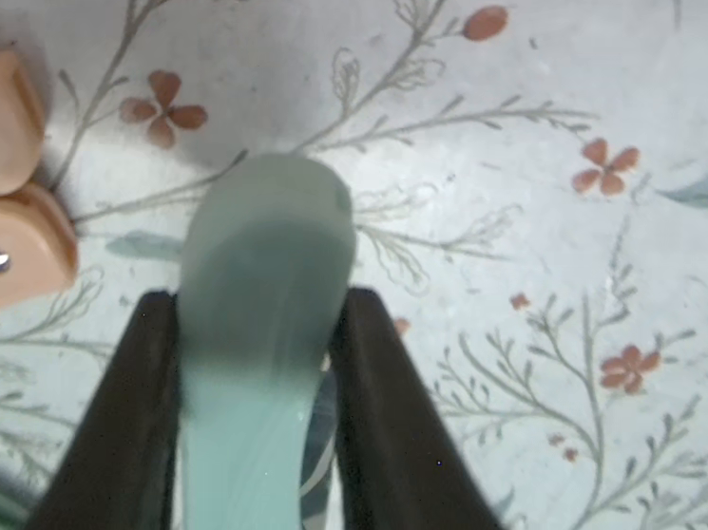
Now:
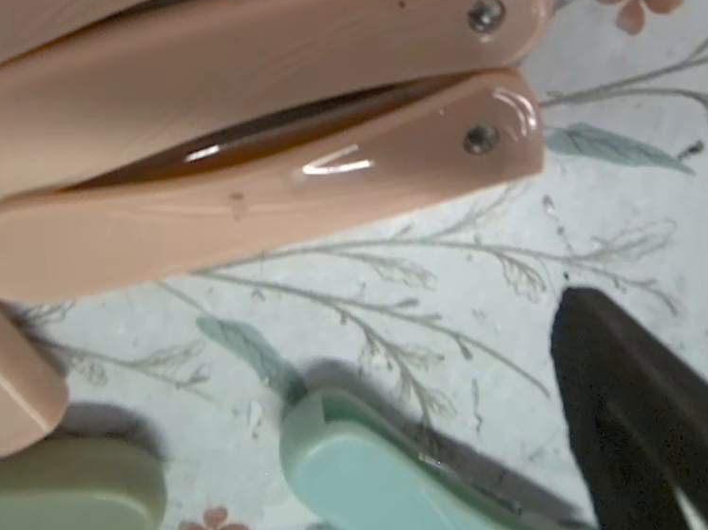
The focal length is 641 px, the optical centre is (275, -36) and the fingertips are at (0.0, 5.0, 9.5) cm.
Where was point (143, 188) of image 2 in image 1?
out of view
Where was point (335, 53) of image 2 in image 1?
out of view
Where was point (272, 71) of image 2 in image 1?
out of view
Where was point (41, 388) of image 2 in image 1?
out of view
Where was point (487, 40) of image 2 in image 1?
out of view
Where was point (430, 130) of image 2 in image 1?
out of view
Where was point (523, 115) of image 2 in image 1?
[36, 236]
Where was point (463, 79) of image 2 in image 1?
out of view
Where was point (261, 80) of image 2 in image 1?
out of view
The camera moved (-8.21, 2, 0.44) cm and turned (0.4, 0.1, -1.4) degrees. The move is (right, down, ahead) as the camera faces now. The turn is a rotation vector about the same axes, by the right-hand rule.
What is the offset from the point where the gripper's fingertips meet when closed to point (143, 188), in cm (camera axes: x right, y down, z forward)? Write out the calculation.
Match in image 1: out of view, so can't triangulate
Estimated depth ≈ 10.2 cm
Right of the camera ≈ -2.1 cm
Down from the camera ≈ 3.3 cm
From the fingertips = (right, down, depth) - fingertips = (-2.1, 3.3, 10.2) - (0.0, 5.0, 9.5) = (-2.1, -1.7, 0.7) cm
Between the fingers? maybe
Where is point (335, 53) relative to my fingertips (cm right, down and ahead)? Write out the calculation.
Match in image 1: out of view, so can't triangulate
Estimated depth ≈ 10.0 cm
Right of the camera = (x - centre x) · depth / focal length = (335 - 275) · 10.0 / 641 = 0.9 cm
Down from the camera = (y - centre y) · depth / focal length = (53 - (-36)) · 10.0 / 641 = 1.4 cm
From the fingertips = (right, down, depth) - fingertips = (0.9, 1.4, 10.0) - (0.0, 5.0, 9.5) = (0.9, -3.6, 0.5) cm
Between the fingers? no
